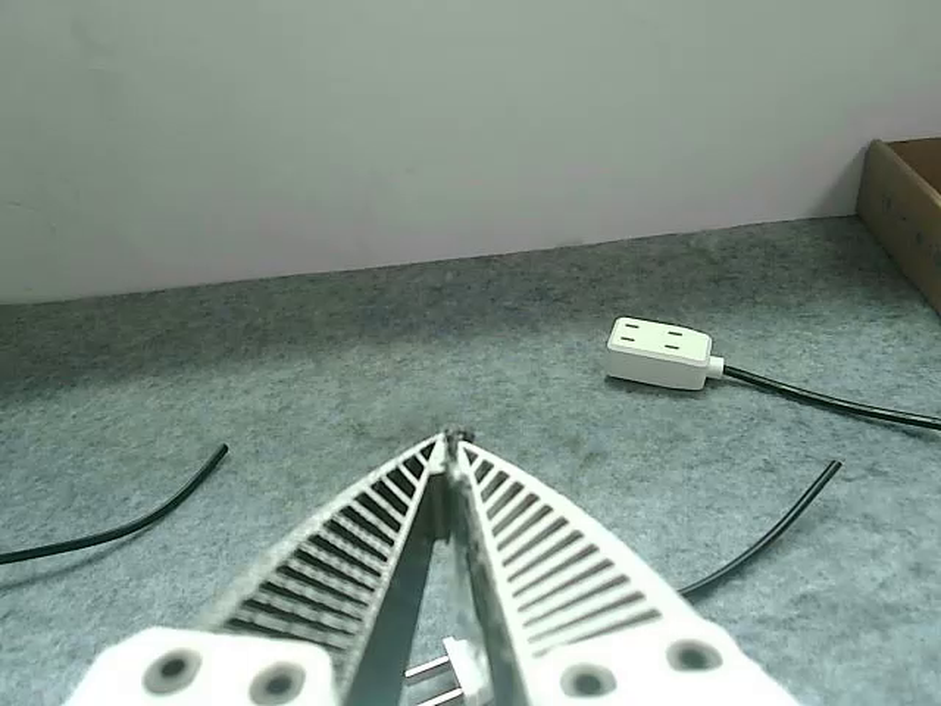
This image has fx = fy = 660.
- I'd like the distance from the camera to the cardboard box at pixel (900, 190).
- Looks like 0.385 metres.
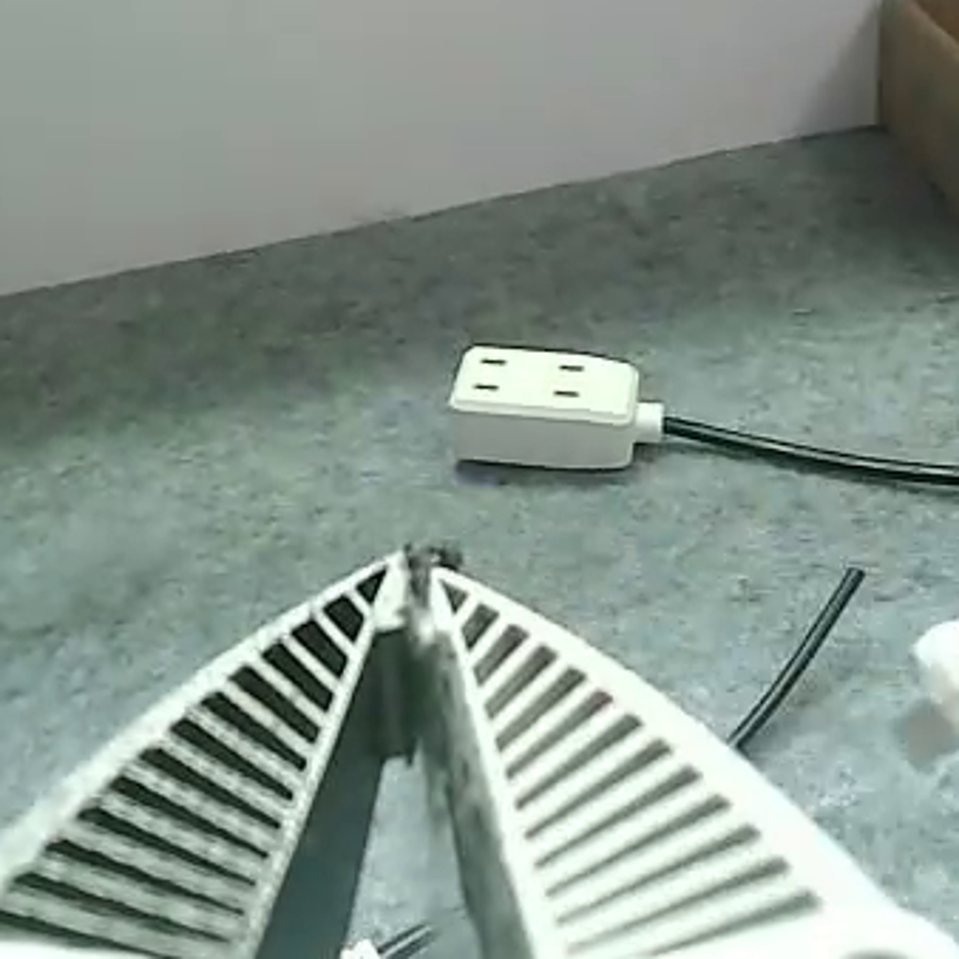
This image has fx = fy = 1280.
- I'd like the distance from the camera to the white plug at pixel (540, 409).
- Looks like 0.335 metres.
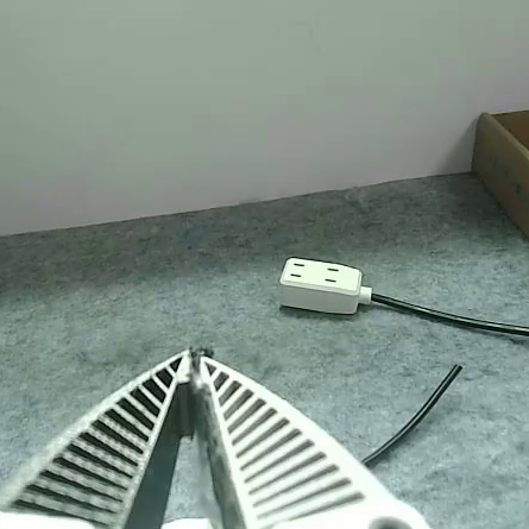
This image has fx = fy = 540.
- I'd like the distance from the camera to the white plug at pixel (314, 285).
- Looks like 0.329 metres.
